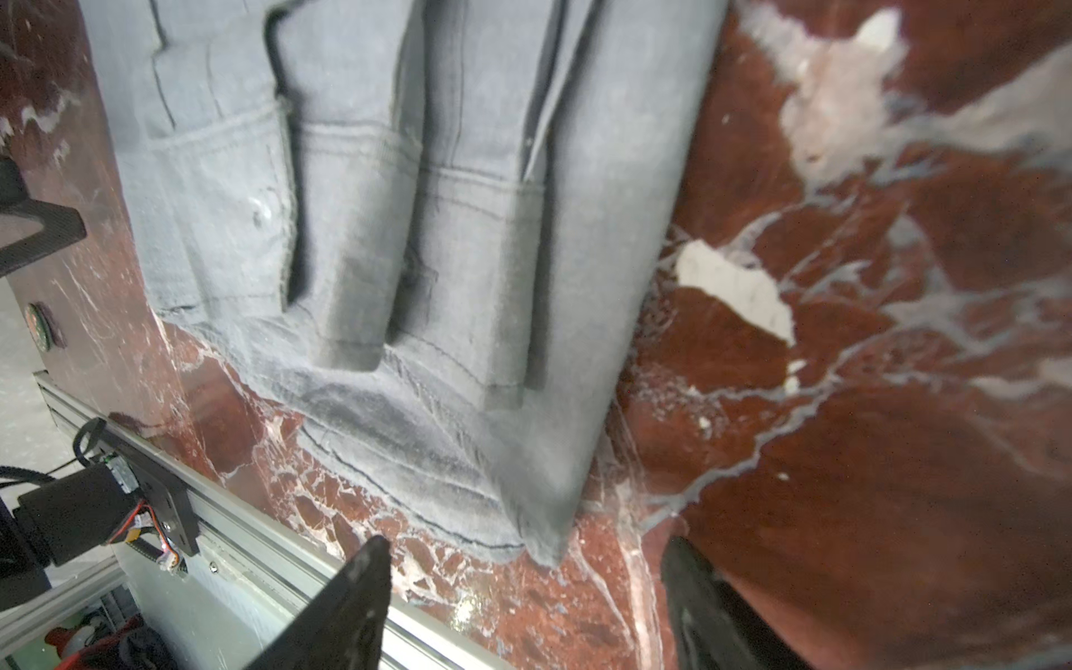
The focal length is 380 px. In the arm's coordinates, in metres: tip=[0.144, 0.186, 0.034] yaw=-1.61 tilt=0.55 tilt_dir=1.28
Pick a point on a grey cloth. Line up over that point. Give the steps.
Grey cloth: at (563, 89)
Where the gripper would land: (539, 521)
Offset right in the picture ≈ 0.001 m
Offset up in the picture ≈ 0.098 m
Picture right, in the arm's axes = (cos(yaw), sin(yaw)) = (cos(-1.61), sin(-1.61)) = (-0.039, -0.999)
Picture up, in the arm's axes = (-sin(yaw), cos(yaw)) = (0.999, -0.039)
Move = offset right × picture right + offset up × picture up = 0.001 × (-0.039, -0.999) + 0.098 × (0.999, -0.039) = (0.098, -0.005) m
Goal = tip + move = (0.144, 0.186) + (0.098, -0.005) = (0.242, 0.181) m
Distance to move = √(0.098² + (-0.005)²) = 0.098 m
Lined up before moving (within 0.02 m)? 0.098 ≥ 0.02, so no
